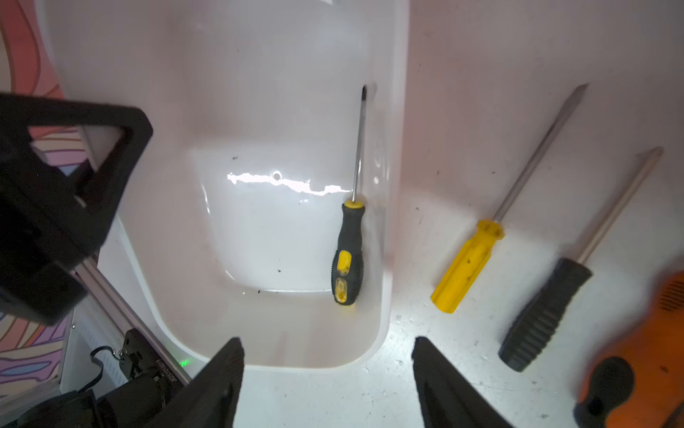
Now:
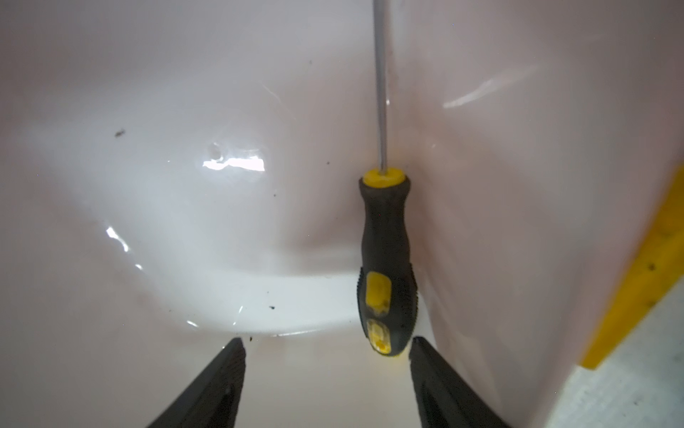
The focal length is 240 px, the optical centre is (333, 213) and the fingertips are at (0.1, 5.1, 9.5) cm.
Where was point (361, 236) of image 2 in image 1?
[339, 233]
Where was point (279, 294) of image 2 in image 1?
[286, 263]
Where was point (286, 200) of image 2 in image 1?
[304, 208]
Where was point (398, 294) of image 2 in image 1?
[353, 263]
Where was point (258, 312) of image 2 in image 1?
[269, 274]
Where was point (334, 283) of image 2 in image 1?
[320, 264]
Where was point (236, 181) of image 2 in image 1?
[282, 192]
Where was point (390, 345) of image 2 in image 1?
[346, 294]
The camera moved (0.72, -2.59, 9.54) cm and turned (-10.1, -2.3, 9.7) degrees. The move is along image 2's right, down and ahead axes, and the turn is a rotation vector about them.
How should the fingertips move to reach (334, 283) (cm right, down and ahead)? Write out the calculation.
Same point in image 1: (320, 264)
Lens distortion: small
With the camera's turn undone = (320, 264) rotated by (10.1, 2.3, -9.7) degrees = (335, 222)
Shift in y = 222 - 283 = -61 px
Pixels from centre = 222 - 213 = 9 px
Depth = (focal length * move down - pixels from centre * move ahead) / shift = (240 * (-2.59) - 9 * 9.54) / (-61) = (-621.6 - 85.86) / (-61) = -707.46 / (-61) = 11.6 cm
Right of the camera ≈ 0.0 cm
Down from the camera ≈ 3.1 cm
Offset = (right, down, depth) - fingertips = (0.0, 3.1, 11.6) - (0.1, 5.1, 9.5) = (-0.1, -2.0, 2.1) cm
Is that point where the fingertips would close? no
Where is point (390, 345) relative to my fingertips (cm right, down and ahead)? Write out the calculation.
Same point in image 1: (346, 294)
Lens distortion: small
With the camera's turn undone = (346, 294) rotated by (10.1, 2.3, -9.7) degrees = (364, 246)
Shift in y = 246 - 345 = -99 px
Pixels from centre = 246 - 213 = 33 px
Depth = (focal length * move down - pixels from centre * move ahead) / shift = (240 * (-2.59) - 33 * 9.54) / (-99) = (-621.6 - 314.82) / (-99) = -936.42 / (-99) = 9.5 cm
Right of the camera ≈ 2.2 cm
Down from the camera ≈ 4.8 cm
Offset = (right, down, depth) - fingertips = (2.2, 4.8, 9.5) - (0.1, 5.1, 9.5) = (2.1, -0.3, 0.0) cm
Is that point where the fingertips would close? maybe
